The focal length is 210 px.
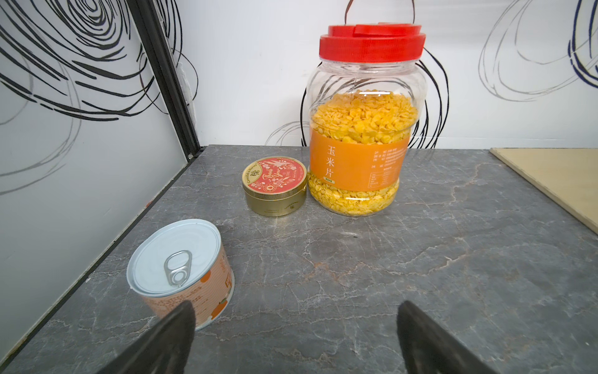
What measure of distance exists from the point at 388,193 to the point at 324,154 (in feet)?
0.334

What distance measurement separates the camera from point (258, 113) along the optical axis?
485 millimetres

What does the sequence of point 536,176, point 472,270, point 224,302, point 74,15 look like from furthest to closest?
point 536,176
point 74,15
point 472,270
point 224,302

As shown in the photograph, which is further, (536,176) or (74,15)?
(536,176)

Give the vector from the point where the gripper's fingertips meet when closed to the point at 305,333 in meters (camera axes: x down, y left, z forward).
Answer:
(0.070, -0.008, 0.092)

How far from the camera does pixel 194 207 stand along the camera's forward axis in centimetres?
32.2

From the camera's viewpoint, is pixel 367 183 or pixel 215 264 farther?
pixel 367 183

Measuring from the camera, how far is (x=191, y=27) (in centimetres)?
41.2

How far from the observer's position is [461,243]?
25.6 cm

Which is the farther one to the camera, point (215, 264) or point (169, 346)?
point (215, 264)

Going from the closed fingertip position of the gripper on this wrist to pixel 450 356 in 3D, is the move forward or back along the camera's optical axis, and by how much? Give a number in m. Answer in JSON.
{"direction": "back", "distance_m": 0.031}

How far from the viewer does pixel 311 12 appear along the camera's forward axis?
0.379 meters

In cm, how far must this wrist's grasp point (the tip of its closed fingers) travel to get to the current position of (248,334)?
12.6

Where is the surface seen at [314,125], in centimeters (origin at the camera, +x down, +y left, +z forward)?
(-7.5, -2.2, 26.3)

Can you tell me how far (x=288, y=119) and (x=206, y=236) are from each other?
0.353 m

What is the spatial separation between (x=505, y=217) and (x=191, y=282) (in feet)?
1.273

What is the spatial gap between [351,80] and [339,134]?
0.052 m

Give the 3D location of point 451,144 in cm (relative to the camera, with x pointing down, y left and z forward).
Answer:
(-9.7, -35.3, 47.5)

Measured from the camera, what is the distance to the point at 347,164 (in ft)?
0.814

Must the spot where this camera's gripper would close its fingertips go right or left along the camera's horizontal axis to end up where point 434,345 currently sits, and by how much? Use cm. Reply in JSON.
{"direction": "right", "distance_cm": 4.6}

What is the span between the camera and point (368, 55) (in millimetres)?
192

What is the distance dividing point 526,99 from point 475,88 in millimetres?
103

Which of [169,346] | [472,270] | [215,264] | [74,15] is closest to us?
[169,346]

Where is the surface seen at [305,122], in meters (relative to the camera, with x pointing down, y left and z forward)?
(-0.145, -0.020, 0.485)

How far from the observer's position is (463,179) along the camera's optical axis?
1.159 ft

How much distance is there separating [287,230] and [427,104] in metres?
0.396

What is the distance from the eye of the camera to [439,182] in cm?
35.0
